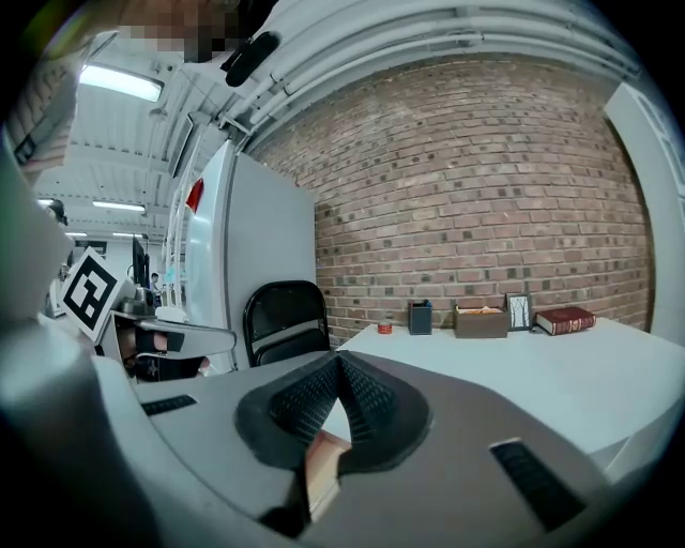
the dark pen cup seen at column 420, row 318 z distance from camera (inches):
23.5
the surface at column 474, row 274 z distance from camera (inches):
22.7
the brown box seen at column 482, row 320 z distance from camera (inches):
18.2
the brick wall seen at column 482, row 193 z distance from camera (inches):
21.3
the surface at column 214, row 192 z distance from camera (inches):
17.6
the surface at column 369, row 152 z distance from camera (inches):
32.0
